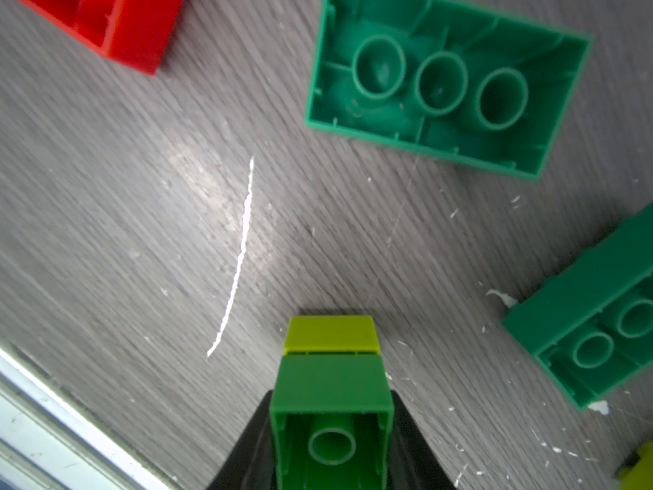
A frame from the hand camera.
Operator: What's the depth of the lime brick @ (331, 335) in this frame? Give it in millimeters.
Robot: approx. 95 mm
Operator: I'm wondering how far the lime brick @ (331, 335) is from pixel (12, 354). Give it in millimeters.
Robot: approx. 135 mm
Operator: What's the depth to the green square brick @ (333, 406)? Give it in millimeters.
Robot: approx. 72 mm
Operator: closer one? pixel (576, 293) / pixel (12, 354)
Robot: pixel (576, 293)
Operator: What's the depth of pixel (201, 197) in this frame? Give it in millimeters.
Robot: approx. 99 mm
Operator: Of pixel (245, 327) and pixel (494, 110), which is a longer way from the camera?
Robot: pixel (245, 327)
Operator: Pixel (572, 421) to the green square brick @ (333, 406), how far? Give it in millimeters.
Robot: approx. 130 mm
Operator: Depth reading at pixel (572, 421)? Give it in millimeters.
Robot: approx. 123 mm
